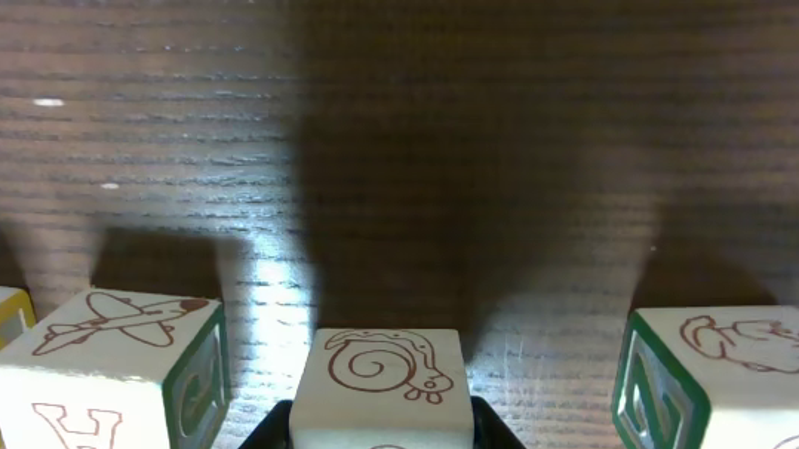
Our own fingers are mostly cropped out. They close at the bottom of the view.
Measured sideways from the fingers, the position of the small whitish printed cube located at <108, 390> is 43 mm to the left.
In my own camera frame, to point at the small whitish printed cube located at <108, 390> I have to go up.
